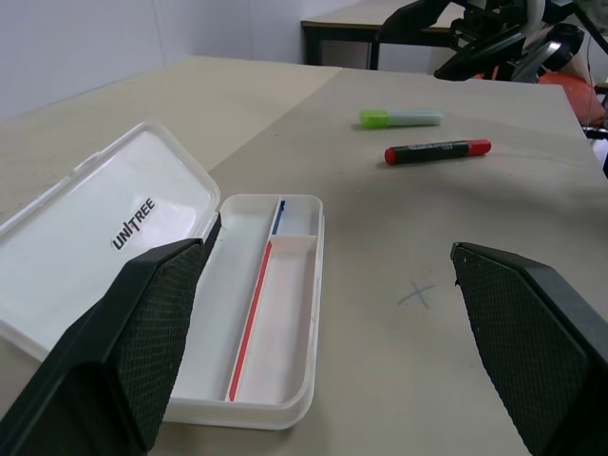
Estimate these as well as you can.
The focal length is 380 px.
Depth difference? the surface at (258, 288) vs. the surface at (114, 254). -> 0.032 meters
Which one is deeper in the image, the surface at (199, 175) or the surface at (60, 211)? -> the surface at (199, 175)
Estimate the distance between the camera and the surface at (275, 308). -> 0.231 meters
